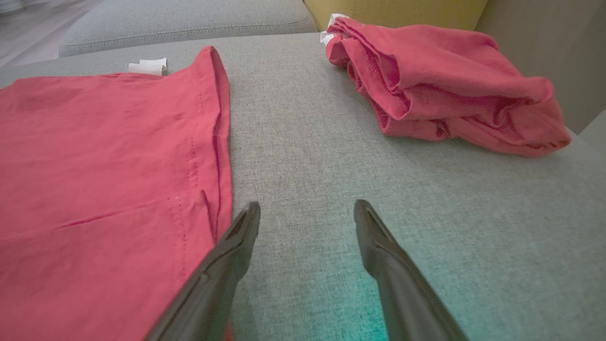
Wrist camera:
Q: Before I pick it up, is the crumpled red garment wider than 7 centimeters? Reply YES or NO.
A: YES.
Q: Guess how far the crumpled red garment is from the lens.
A: The camera depth at the crumpled red garment is 13.8 centimeters.
